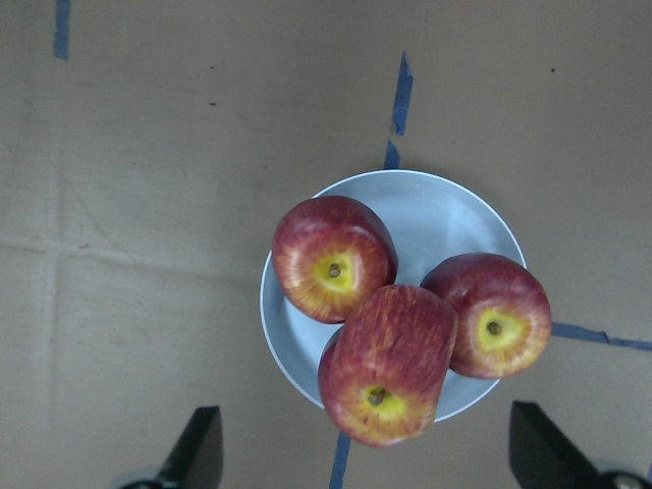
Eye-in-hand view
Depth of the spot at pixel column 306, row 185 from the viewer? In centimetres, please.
32.8cm
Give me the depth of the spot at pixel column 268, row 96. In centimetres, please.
31.9cm
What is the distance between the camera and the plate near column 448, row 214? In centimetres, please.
32.2cm
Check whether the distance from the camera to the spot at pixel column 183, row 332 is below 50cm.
Yes
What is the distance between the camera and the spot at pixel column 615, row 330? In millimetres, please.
336mm
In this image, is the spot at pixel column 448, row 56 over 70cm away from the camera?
No
